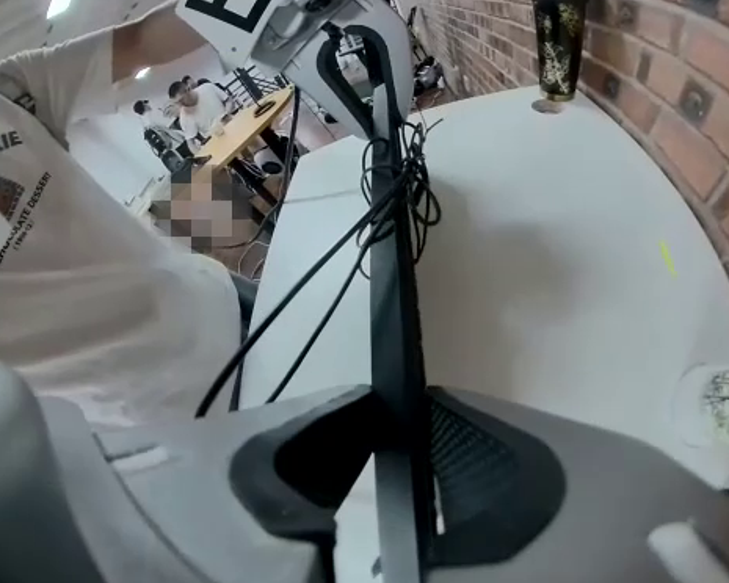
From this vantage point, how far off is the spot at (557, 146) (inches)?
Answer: Its depth is about 8.7 inches.
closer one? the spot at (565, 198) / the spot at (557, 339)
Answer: It's the spot at (557, 339).
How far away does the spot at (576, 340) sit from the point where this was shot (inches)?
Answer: Estimated at 6.0 inches.
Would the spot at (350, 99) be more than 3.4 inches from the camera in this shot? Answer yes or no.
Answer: Yes
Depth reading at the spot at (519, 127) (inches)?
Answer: 10.3 inches or so.
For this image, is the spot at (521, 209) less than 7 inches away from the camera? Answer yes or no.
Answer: No
